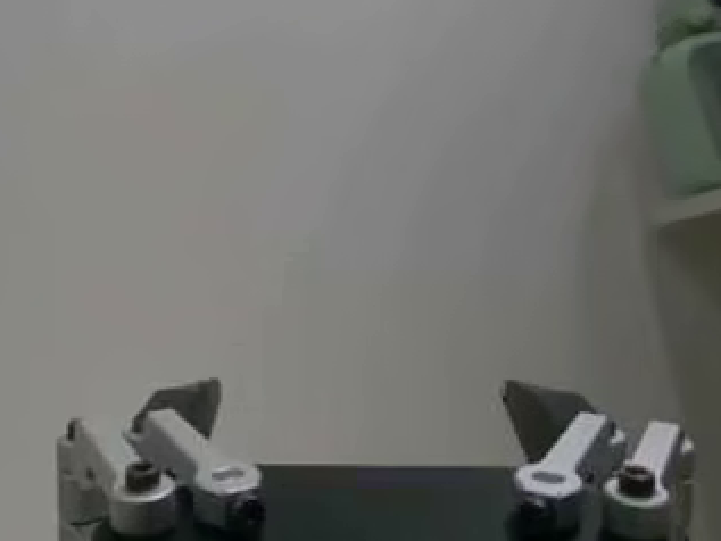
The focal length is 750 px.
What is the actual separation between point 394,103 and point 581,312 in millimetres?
249

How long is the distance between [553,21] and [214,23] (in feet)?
1.061

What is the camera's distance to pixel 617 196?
0.698 m

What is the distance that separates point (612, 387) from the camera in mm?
673

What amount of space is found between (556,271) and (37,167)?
0.451m

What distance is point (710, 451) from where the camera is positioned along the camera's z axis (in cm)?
68.8

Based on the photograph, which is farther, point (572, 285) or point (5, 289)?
point (572, 285)

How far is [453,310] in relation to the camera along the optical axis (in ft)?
2.126

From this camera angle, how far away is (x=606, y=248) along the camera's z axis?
689mm

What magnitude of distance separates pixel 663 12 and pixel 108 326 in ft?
1.855

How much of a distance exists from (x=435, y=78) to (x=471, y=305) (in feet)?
0.681

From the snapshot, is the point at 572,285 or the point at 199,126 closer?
the point at 199,126

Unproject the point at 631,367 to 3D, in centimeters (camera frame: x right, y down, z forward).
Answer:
(24.0, 8.5, 68.0)

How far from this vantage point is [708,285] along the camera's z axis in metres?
0.708

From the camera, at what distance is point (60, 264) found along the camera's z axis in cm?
57.7

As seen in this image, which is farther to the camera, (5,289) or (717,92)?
(717,92)

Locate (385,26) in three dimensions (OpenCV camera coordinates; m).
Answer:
(0.022, -0.223, 0.667)

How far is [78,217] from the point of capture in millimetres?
583

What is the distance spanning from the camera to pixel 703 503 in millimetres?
679

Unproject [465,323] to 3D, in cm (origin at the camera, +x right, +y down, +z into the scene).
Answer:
(8.9, 4.5, 64.9)

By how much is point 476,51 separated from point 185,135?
280 mm
